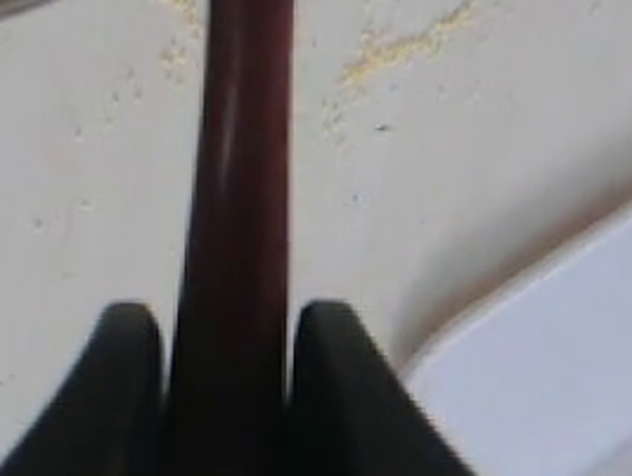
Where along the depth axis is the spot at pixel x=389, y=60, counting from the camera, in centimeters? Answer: Roughly 32.4 cm.
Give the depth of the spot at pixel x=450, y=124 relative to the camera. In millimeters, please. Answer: Roughly 357 mm.
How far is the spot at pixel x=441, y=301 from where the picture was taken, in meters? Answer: Roughly 0.411 m.
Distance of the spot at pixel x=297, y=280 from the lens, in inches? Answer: Roughly 14.1 in.
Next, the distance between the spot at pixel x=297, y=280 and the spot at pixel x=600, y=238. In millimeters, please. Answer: Roughly 131 mm.
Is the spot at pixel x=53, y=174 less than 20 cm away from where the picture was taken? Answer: No.
